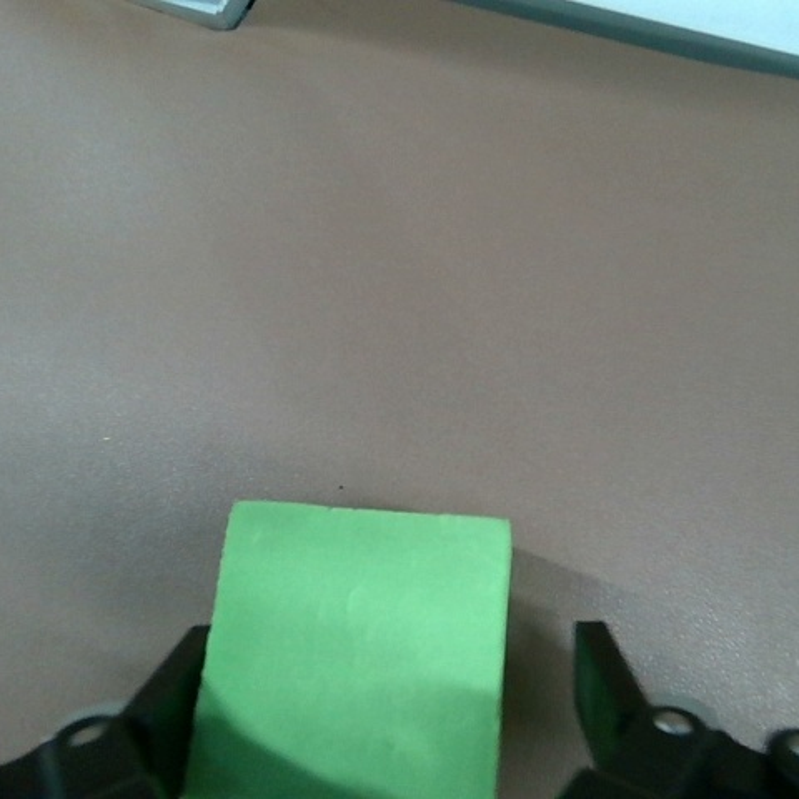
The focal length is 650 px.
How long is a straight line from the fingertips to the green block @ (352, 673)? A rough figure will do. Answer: 0.04 meters, roughly.
